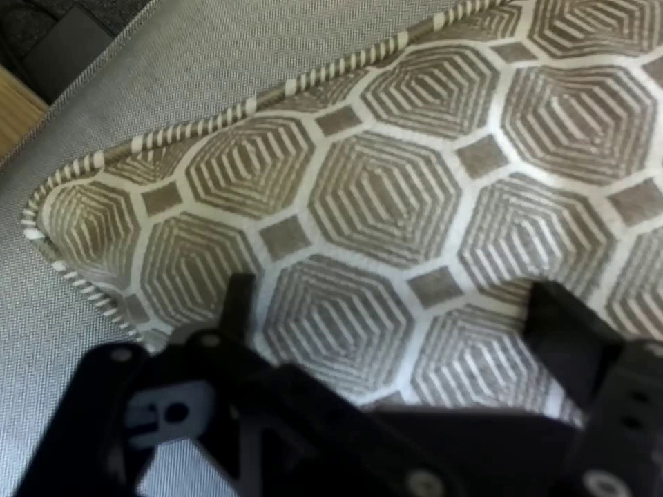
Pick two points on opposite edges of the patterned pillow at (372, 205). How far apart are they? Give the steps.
Actual size ≈ 12.8 cm
Endpoints: (372, 46), (372, 403)
Apparent size = 403 - 46 = 357 px
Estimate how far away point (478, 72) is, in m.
0.172
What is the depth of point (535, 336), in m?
0.153
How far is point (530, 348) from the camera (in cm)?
15.6
